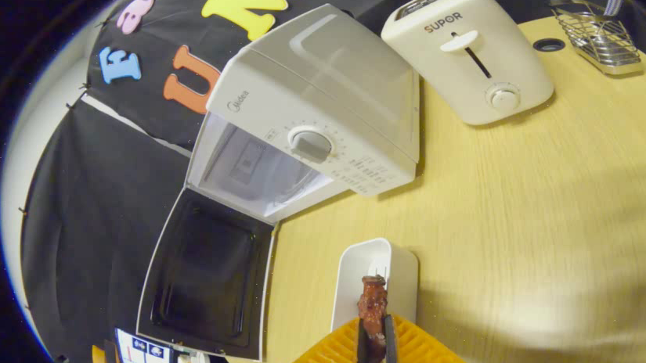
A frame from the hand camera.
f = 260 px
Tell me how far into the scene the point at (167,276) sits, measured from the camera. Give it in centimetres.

35.6

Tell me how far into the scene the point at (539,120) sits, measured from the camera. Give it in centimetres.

19.5

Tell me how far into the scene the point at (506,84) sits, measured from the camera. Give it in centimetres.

18.6

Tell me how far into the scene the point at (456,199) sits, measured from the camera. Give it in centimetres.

24.2

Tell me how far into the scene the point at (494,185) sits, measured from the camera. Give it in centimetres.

21.0

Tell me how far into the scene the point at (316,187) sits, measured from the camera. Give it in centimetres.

43.2

